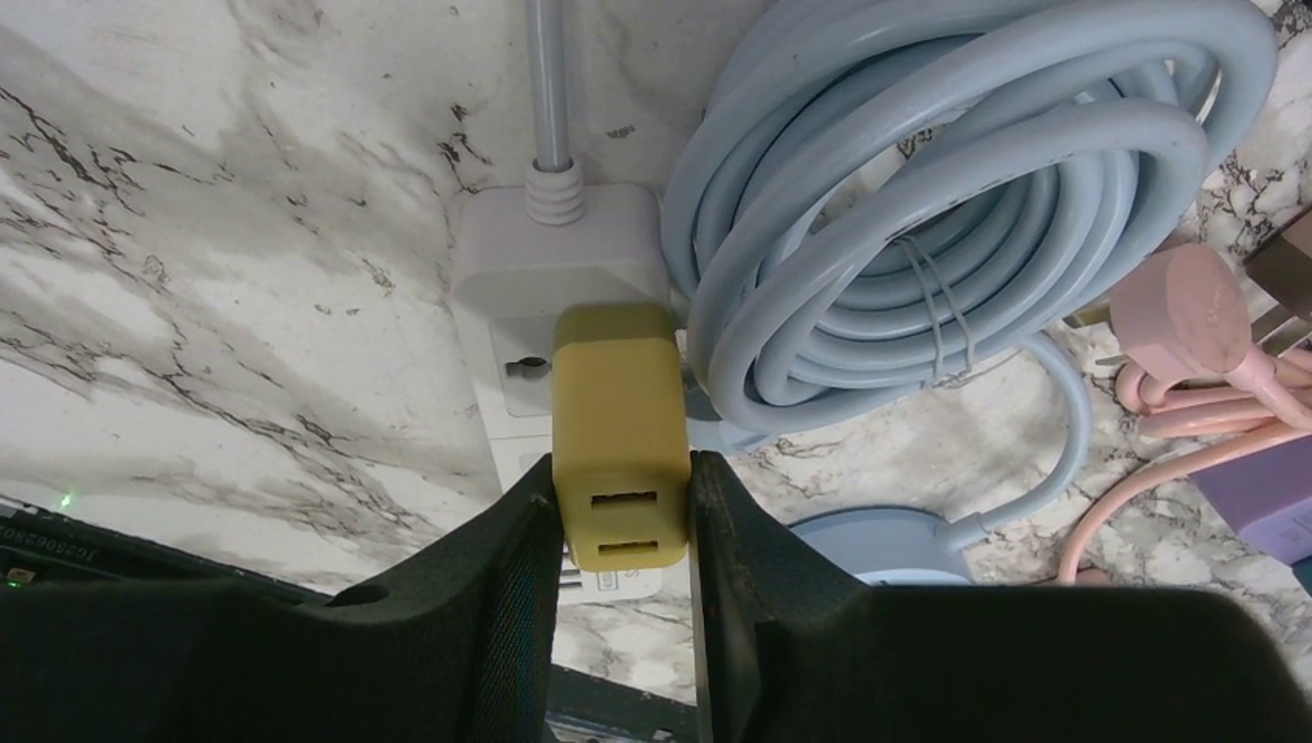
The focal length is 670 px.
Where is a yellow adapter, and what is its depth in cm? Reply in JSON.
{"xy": [621, 465], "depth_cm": 12.3}
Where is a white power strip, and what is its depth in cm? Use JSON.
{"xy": [534, 270], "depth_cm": 14.1}
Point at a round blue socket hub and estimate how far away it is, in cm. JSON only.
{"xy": [881, 542], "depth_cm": 26.8}
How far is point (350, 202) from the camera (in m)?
0.159
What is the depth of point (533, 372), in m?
0.163
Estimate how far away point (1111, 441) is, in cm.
26.3
